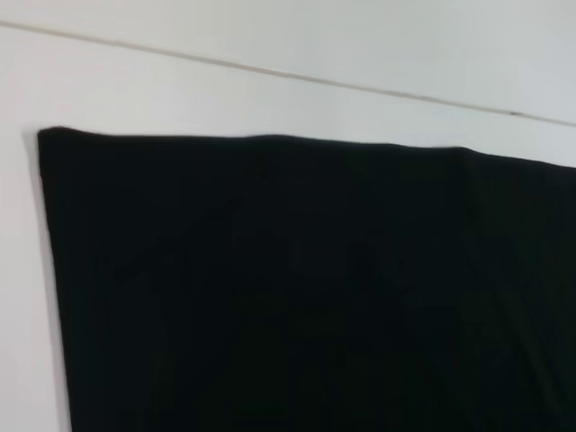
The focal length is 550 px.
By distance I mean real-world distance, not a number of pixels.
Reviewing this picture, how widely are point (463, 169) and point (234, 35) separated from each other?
18.2 centimetres

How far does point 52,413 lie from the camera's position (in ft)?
0.66

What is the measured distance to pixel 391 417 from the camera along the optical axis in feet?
0.88

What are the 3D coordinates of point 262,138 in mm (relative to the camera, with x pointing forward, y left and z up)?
(307, 11, 45)

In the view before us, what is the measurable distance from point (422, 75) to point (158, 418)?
1.033 feet

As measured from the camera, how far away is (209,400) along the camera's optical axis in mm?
228

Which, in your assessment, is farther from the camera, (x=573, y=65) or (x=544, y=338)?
(x=573, y=65)

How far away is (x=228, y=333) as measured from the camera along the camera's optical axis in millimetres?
245

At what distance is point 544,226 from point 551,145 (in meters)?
0.10

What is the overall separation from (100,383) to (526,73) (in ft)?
1.49

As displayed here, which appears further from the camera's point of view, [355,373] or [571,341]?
[571,341]

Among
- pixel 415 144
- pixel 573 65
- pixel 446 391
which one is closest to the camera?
pixel 446 391

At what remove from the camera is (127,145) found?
26.1 cm

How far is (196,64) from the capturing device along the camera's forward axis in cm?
30.8

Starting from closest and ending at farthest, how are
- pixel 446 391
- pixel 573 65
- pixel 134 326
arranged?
pixel 134 326 < pixel 446 391 < pixel 573 65

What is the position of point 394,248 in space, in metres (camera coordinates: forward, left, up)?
(0.320, -0.066, -0.018)

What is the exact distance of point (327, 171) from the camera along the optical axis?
320 mm

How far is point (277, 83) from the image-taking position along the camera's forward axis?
0.33m

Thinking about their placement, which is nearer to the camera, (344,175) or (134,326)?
(134,326)

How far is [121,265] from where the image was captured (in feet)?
0.77

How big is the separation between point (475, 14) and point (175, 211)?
37.6cm

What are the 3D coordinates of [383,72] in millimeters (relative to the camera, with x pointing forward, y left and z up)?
(394, -73, 105)

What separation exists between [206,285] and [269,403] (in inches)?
2.31
